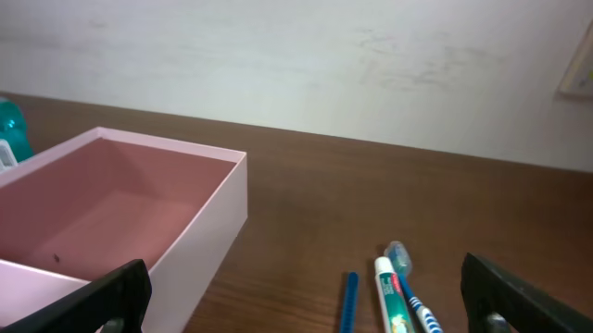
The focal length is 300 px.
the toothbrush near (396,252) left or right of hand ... Right
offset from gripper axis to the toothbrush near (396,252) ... 10.6 centimetres to the right, 14.3 centimetres down
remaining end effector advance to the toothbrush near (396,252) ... 17.7 centimetres
